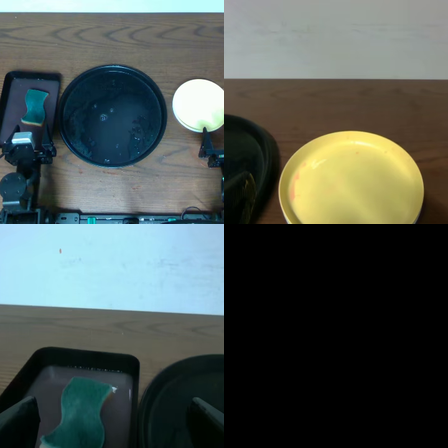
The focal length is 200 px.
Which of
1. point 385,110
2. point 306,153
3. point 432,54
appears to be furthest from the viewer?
point 432,54

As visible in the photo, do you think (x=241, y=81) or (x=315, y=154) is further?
(x=241, y=81)

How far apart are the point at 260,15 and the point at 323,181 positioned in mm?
471

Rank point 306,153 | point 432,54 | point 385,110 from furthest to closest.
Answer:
point 432,54 > point 385,110 > point 306,153

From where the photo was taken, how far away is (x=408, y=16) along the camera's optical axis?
508 mm

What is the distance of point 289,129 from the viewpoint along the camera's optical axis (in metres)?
0.410

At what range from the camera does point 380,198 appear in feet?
0.843

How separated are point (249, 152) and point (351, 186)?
0.626ft

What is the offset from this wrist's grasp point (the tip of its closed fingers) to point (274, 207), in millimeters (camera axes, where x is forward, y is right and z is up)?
(172, -85, -89)

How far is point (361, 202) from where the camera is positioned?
0.835 ft

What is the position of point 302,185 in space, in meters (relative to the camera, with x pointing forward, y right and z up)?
(0.280, -0.045, -0.101)

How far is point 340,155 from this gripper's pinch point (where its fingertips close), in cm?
23.2

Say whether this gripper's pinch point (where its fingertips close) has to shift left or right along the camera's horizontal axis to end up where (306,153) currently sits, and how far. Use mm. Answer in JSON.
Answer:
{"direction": "left", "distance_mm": 51}

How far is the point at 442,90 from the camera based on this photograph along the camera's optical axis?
20.66 inches

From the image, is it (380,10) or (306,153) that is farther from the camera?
(380,10)

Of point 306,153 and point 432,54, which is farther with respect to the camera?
point 432,54

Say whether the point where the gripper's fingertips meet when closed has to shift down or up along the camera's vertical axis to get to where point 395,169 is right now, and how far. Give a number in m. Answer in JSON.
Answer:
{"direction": "down", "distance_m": 0.050}

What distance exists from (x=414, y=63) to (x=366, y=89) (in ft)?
0.545

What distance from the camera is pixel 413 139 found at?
0.365 meters

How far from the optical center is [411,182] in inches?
10.49

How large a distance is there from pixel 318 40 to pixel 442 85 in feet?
1.219

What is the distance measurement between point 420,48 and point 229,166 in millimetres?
528

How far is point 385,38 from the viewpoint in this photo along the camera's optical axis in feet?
1.776

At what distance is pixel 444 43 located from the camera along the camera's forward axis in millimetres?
531

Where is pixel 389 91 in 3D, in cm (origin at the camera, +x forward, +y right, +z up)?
(53.1, 14.2, 5.4)

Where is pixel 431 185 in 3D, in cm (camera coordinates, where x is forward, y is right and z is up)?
(27.9, 13.6, -10.5)

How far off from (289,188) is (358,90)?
340mm
